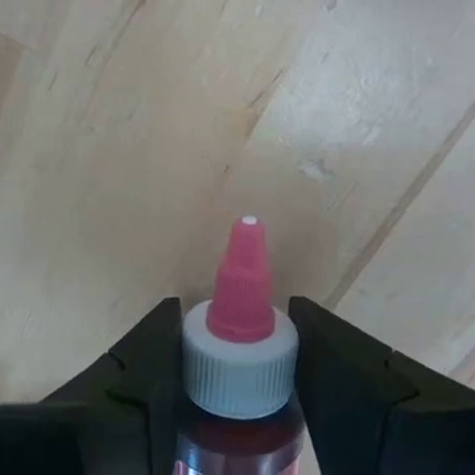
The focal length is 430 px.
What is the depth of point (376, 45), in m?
0.092
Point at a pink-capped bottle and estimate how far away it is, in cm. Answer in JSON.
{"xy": [240, 436], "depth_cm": 8.9}
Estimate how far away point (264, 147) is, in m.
0.099
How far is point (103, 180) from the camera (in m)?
0.101
